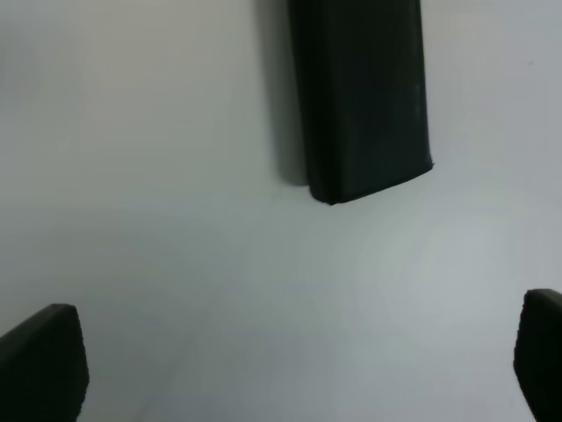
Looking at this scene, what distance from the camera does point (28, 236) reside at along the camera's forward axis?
274 millimetres

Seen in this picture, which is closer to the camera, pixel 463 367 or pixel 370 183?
pixel 370 183

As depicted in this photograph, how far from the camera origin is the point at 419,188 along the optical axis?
329 millimetres

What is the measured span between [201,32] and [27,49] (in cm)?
8.7

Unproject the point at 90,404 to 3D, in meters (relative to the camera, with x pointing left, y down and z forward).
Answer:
(0.105, 0.104, 0.293)

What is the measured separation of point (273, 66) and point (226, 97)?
0.032m

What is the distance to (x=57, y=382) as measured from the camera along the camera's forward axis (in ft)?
0.353

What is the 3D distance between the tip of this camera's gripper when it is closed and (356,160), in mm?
178

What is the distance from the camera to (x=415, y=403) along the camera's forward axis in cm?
34.8

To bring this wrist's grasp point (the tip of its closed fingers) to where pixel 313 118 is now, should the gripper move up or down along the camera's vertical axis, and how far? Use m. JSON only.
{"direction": "up", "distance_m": 0.079}

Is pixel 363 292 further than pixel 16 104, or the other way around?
pixel 363 292

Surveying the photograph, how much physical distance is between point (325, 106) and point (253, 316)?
0.411 ft

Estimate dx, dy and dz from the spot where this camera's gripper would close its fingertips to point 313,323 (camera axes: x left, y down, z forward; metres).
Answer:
(-0.014, 0.038, 0.201)

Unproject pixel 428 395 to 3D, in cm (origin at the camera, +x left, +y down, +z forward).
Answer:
(-9.4, 11.8, 34.9)

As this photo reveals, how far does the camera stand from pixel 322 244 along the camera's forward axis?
1.039 feet

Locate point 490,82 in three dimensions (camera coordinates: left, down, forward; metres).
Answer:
(-0.128, -0.080, 0.334)

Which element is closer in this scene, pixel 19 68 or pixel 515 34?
pixel 19 68

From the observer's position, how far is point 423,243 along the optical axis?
0.334 m

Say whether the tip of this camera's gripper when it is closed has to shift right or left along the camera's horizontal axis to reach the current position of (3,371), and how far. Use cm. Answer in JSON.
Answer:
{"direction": "left", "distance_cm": 5.1}

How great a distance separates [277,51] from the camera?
30.2 cm

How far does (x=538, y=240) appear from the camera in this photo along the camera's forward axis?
1.170ft

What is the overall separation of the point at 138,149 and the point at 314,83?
9.9 centimetres

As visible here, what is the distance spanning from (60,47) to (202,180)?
9.7cm

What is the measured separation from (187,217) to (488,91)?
0.200 meters

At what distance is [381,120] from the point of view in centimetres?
28.6
